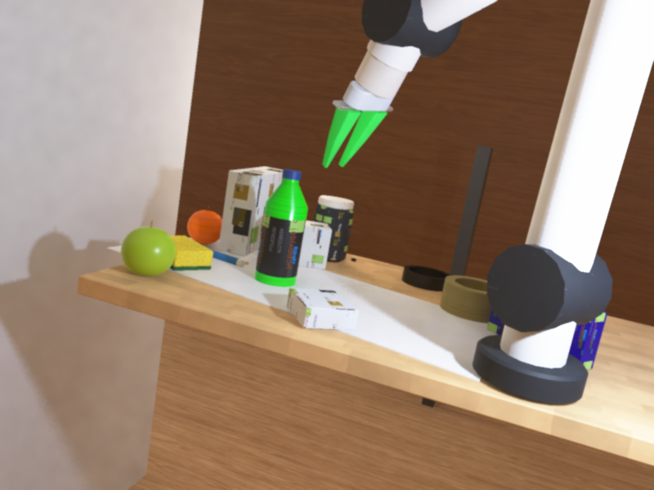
Looking at this photo, what's the depth of the bottle at (x=282, y=233)? (Unit: cm)
Answer:
About 94.4 centimeters
whats closer to the camera the marker at (x=228, y=259) or the box at (x=322, y=309)
Answer:
The box
Estimate how far from the lens point (x=349, y=228) is. (Unit: cm)
Answer:
About 120.4 centimeters
Looking at this photo, is point (x=153, y=86) farther from the camera than point (x=527, y=270)?
Answer:
Yes
Who's farther from the camera here, point (x=60, y=435) or point (x=338, y=313)?
Answer:
Point (x=60, y=435)
How far from the box at (x=322, y=309) is the marker at (x=228, y=259)? (Unit: cm)
Answer:
About 31.0 centimeters
What's the z-distance of point (x=114, y=81) from the camera? (Unit: cm)
Answer:
About 113.5 centimeters
What distance is point (x=185, y=12) from the camera at? (Unit: cm)
Answer:
About 129.8 centimeters
